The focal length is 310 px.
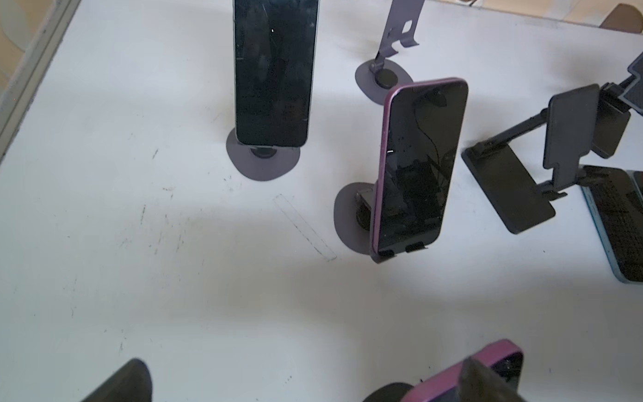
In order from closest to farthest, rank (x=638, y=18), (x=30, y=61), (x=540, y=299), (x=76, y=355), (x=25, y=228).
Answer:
(x=76, y=355) → (x=25, y=228) → (x=540, y=299) → (x=30, y=61) → (x=638, y=18)

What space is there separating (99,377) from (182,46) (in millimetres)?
368

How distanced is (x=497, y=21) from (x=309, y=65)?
464 millimetres

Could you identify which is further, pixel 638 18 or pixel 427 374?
pixel 638 18

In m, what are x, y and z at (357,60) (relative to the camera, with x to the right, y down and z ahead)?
(0.051, -0.193, 0.459)

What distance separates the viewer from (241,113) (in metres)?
0.284

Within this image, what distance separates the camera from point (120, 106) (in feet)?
1.158

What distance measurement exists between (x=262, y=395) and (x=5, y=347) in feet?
0.705

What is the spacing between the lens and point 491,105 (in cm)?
46.8

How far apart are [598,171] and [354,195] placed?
34.4 centimetres

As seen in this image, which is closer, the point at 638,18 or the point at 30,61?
the point at 30,61

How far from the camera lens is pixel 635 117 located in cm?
51.5

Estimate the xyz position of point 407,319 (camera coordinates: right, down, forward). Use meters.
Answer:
(0.085, 0.110, 0.314)

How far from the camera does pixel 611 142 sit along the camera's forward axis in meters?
0.467

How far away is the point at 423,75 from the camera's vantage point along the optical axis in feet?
1.540

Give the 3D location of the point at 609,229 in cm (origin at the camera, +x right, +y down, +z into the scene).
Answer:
(35.4, 3.3, 40.1)

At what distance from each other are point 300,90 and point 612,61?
2.018 ft

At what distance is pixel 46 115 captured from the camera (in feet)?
1.085

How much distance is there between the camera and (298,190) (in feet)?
1.150

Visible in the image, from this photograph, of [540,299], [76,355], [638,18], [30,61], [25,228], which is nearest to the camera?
[76,355]

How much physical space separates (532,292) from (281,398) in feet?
0.940

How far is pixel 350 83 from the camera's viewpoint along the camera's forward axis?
1.430 feet

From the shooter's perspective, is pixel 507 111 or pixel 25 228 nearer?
pixel 25 228
